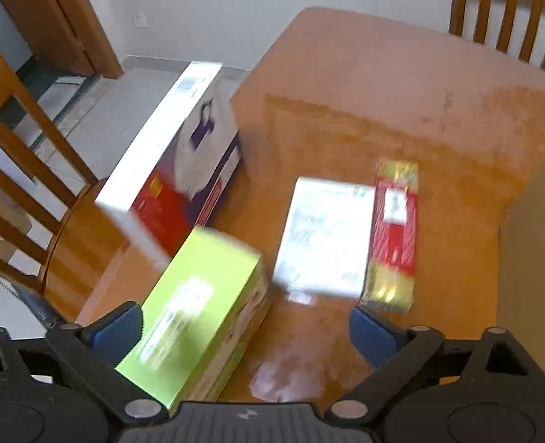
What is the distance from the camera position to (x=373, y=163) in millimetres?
329

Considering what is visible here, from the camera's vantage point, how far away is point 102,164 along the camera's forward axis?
136.9 centimetres

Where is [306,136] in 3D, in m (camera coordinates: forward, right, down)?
(0.355, 0.036, -0.088)

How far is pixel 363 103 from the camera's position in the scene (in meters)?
0.373

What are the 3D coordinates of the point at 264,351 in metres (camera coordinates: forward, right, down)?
(0.251, -0.005, 0.098)

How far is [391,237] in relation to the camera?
26.3cm

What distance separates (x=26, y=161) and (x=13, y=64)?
2.074 m

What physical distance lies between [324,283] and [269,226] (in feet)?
0.249

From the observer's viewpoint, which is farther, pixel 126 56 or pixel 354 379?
pixel 126 56

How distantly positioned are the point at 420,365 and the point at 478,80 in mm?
462

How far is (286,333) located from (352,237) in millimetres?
91

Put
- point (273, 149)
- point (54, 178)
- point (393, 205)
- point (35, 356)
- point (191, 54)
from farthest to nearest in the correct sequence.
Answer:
point (191, 54) → point (54, 178) → point (273, 149) → point (393, 205) → point (35, 356)

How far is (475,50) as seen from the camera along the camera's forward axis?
1.398ft

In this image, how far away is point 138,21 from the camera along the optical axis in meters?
1.426

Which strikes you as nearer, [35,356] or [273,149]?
[35,356]

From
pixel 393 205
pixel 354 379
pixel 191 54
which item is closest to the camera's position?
pixel 354 379

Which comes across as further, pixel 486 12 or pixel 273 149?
pixel 486 12

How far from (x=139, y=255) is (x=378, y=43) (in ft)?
1.373

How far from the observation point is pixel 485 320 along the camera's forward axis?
0.241 m

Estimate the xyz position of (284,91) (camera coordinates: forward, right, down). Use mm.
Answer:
(394, 16, -154)

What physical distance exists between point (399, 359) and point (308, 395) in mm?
184

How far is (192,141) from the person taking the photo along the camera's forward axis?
0.780 feet

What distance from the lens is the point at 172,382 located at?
0.161 meters
